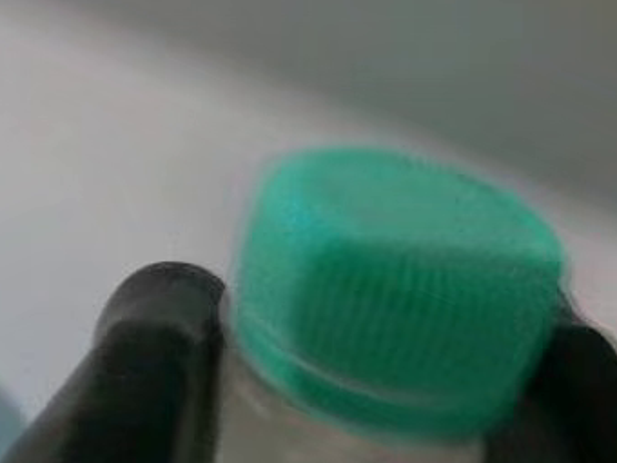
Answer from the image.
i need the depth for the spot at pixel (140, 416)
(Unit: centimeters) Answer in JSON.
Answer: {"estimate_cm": 6.1}
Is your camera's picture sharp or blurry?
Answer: Blurry and soft
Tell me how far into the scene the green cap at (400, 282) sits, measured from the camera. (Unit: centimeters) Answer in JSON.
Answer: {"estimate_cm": 6.4}
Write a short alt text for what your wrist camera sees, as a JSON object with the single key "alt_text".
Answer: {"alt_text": "Close-up of a ridged green cap on a bottle, with dark gripper fingers on either side and a pale grey background."}
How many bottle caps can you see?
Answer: Just one
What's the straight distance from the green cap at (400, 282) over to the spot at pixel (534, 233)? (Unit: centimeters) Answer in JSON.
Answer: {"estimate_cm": 1.9}
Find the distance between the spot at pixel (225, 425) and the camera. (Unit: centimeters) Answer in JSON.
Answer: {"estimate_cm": 7.7}
